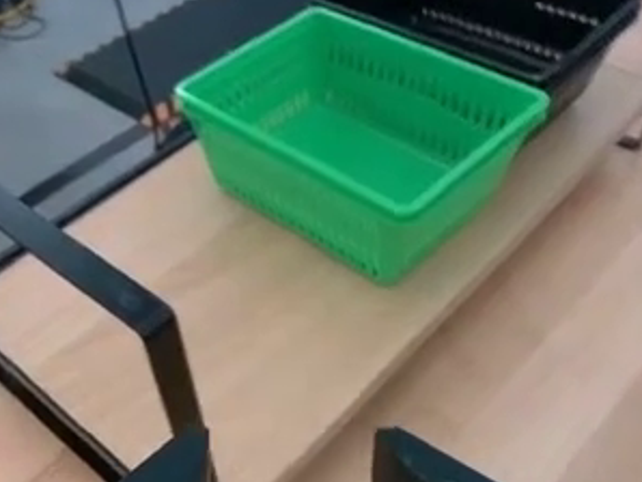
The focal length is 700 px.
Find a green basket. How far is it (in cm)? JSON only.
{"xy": [363, 132], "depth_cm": 41.8}
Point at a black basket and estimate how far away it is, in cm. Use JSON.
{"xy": [531, 18], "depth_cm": 43.0}
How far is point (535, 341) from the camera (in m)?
0.381
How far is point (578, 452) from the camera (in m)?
0.336
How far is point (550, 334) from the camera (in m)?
0.382
